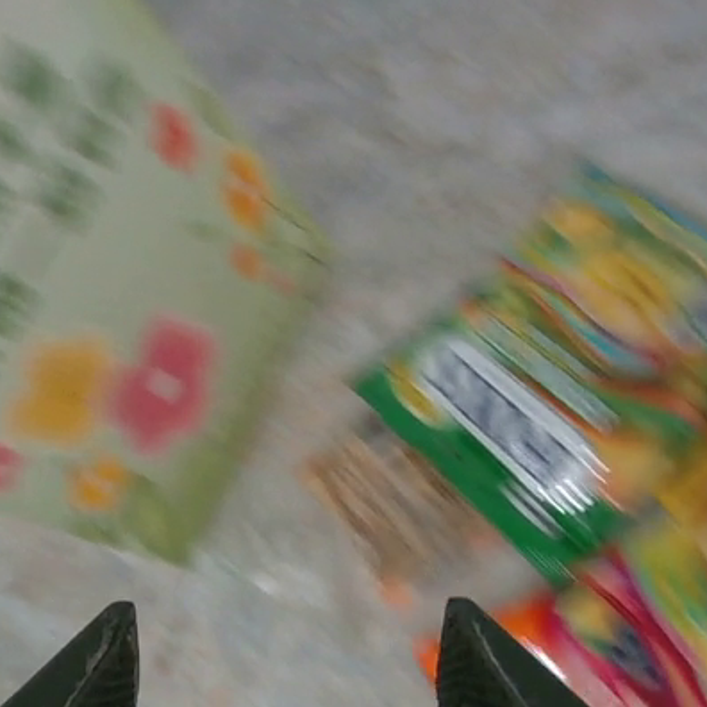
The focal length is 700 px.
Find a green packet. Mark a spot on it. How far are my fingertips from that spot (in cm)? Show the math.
Where the fingertips would meet: pixel (291, 638), depth ≈ 9.5 cm
Green packet: pixel (557, 391), depth ≈ 29.9 cm
Forward = object depth - fingertip depth = 29.9 - 9.5 = 20.4 cm
Right of the fingertips ≈ 11.9 cm
Down from the fingertips ≈ -3.1 cm
Total distance = sqrt(forward^2 + right^2 + down^2) = sqrt(20.4^2 + 11.9^2 + (-3.1)^2) = 23.8 cm
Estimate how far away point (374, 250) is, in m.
0.407
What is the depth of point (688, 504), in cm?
26.7
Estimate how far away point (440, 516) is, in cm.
30.9
